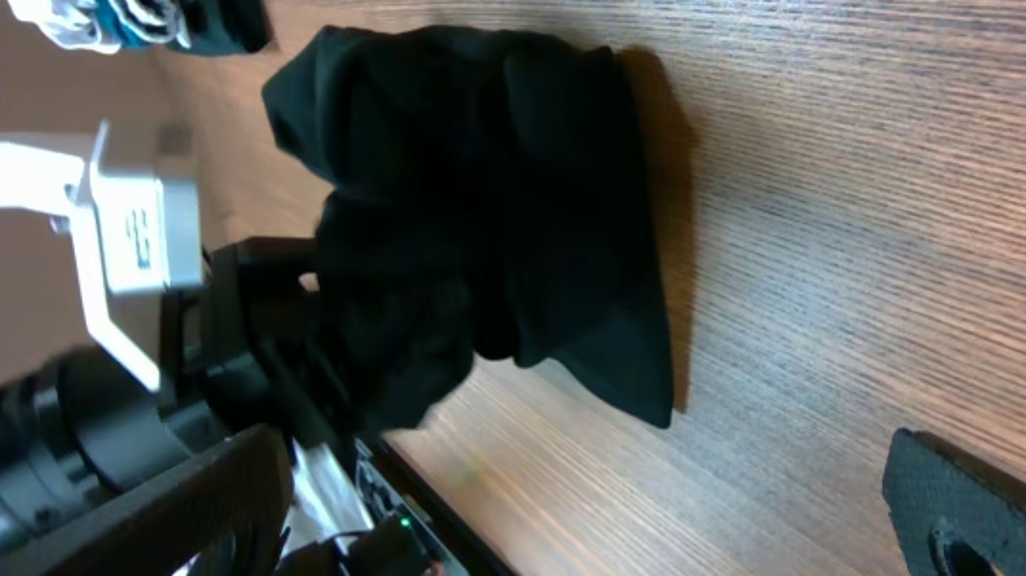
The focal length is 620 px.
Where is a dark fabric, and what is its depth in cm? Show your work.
Position in the image: (464, 125)
Edge pixels: (318, 252), (648, 205)
Span in the image = √((648 − 318)² + (252 − 205)²) = 333 px
Physical span ≈ 12.6 cm
Depth = focal length × physical span / span in the image = 620 × 12.6 / 333 = 23.5 cm
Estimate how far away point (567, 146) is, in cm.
21.4
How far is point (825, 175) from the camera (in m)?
0.179
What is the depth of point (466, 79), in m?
0.230
